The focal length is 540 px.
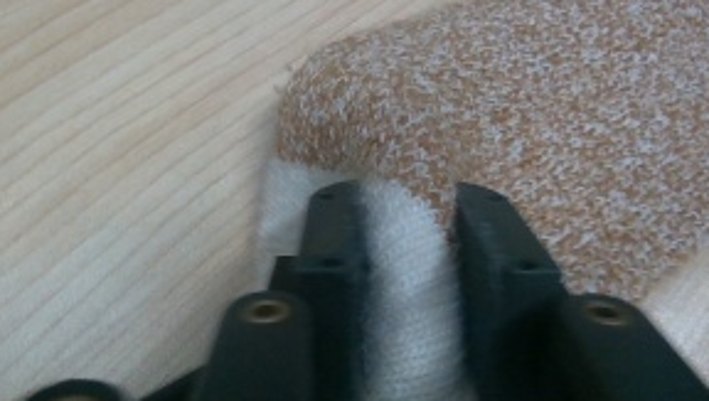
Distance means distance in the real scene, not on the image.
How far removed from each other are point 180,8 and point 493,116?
9.2 cm

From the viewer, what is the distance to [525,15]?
14.7 cm

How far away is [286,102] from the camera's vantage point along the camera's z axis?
0.12 metres

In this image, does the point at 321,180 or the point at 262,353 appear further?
the point at 321,180

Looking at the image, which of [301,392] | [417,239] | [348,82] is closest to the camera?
[301,392]

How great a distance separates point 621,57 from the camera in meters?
0.14

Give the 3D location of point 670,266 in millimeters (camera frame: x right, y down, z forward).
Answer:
(67, 14, 112)

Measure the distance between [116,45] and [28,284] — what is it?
67 millimetres

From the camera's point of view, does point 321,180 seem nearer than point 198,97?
Yes

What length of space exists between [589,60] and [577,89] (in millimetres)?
12

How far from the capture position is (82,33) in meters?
0.14

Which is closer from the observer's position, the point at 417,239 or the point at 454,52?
the point at 417,239

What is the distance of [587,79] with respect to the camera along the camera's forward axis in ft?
0.45

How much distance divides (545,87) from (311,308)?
8.9cm

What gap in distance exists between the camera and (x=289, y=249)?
10.0cm

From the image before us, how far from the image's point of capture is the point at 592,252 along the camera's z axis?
0.11 meters

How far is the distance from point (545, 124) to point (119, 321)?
0.10 m

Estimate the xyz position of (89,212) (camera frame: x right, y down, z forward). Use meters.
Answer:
(-0.059, 0.003, 0.119)

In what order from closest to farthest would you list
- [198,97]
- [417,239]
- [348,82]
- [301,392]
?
[301,392] → [417,239] → [348,82] → [198,97]

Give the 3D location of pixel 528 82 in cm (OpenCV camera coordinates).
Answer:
(4.3, -2.9, 13.2)

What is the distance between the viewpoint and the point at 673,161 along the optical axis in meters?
0.13

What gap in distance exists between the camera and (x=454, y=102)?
120mm

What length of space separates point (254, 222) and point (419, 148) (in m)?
0.04
